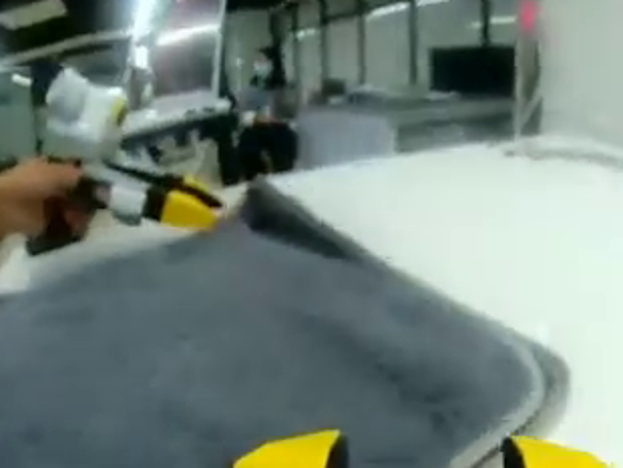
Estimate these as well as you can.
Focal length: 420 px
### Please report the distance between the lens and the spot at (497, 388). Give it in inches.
6.6 in

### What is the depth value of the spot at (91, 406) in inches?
7.6 in

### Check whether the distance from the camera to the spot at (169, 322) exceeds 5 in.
Yes

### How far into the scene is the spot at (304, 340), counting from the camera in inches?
9.0 in

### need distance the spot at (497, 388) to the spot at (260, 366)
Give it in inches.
4.6 in

